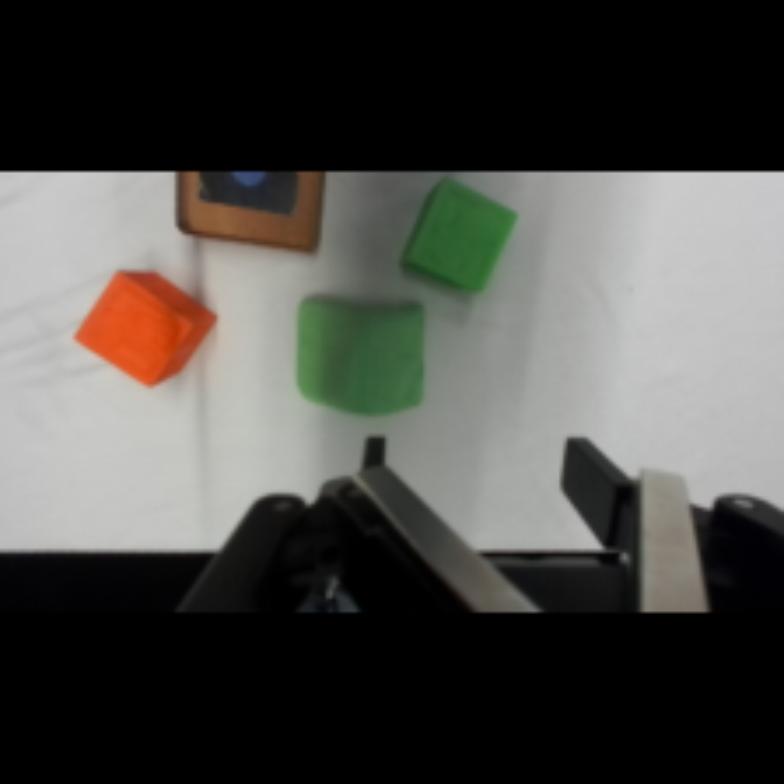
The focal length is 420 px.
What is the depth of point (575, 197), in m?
0.33
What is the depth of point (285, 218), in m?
0.28
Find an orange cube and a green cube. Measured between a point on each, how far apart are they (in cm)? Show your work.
Orange cube: pixel (141, 323), depth ≈ 27.4 cm
Green cube: pixel (460, 236), depth ≈ 27.7 cm
Difference in the image plane ≈ 21.5 cm
Depth difference = 27.7 − 27.4 = 0.3 cm
Distance = √(difference in the image plane² + depth difference²) = √(21.5² + 0.3²) = 21.5 cm
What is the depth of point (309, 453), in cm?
36.0
